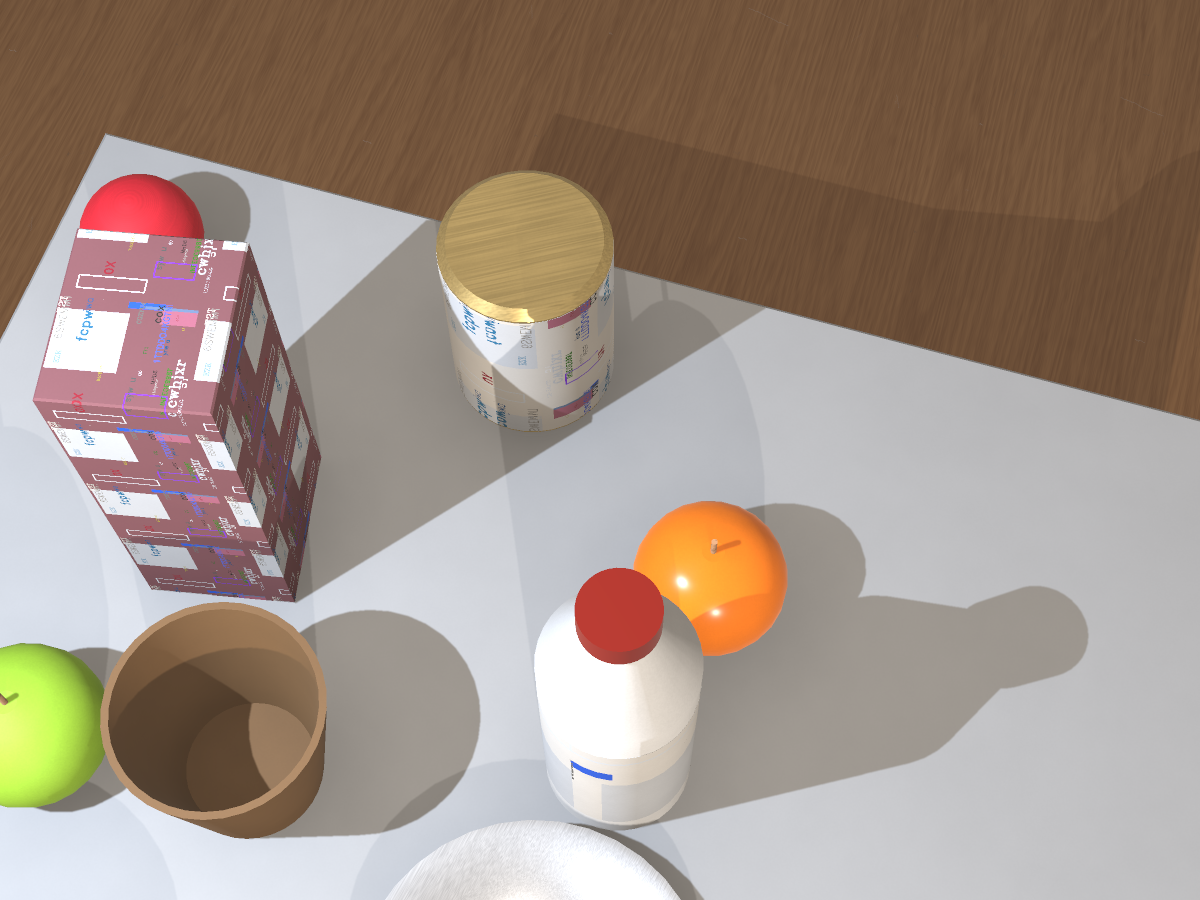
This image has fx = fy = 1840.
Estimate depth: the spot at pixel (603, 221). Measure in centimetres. Roughly 76.4 centimeters.
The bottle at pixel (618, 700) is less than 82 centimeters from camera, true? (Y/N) Y
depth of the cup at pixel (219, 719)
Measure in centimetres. Roughly 78.2 centimeters.
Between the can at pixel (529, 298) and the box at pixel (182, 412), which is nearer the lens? It's the box.
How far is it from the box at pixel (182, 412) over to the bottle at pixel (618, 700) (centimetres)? Roughly 18.2 centimeters.
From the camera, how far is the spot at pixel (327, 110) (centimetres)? Approximately 170.9 centimeters.
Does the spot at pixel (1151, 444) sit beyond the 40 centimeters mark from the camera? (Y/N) Y
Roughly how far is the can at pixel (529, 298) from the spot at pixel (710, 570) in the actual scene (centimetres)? Somewhere around 13.3 centimeters.
